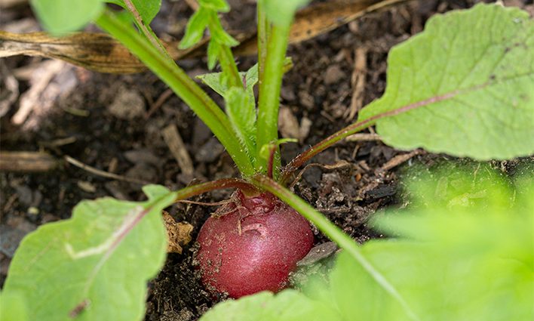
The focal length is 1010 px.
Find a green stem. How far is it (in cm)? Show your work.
Pixel: (179, 87)
Opposite edges: (105, 11), (253, 173)
Span in the image = √((253 − 105)² + (173 − 11)²) = 219 px
Actual span ≈ 5.1 cm
Distance from the camera = focal length × actual span / span in the image = 1010 × 5.1 / 219 = 23.5 cm
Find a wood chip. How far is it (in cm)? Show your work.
Pixel: (357, 82)
Opposite edges: (351, 119), (363, 47)
Span in the image = √((363 − 351)² + (119 − 47)²) = 73 px
Actual span ≈ 2.3 cm
Distance from the camera = focal length × actual span / span in the image = 1010 × 2.3 / 73 = 31.8 cm
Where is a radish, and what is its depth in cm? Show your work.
Pixel: (252, 245)
Opposite edges: (201, 273), (303, 217)
Span in the image = √((303 − 201)² + (273 − 217)²) = 116 px
Actual span ≈ 2.9 cm
Distance from the camera = focal length × actual span / span in the image = 1010 × 2.9 / 116 = 25.2 cm
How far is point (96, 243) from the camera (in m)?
0.23
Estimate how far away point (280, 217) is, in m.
0.25
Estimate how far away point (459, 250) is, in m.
0.20
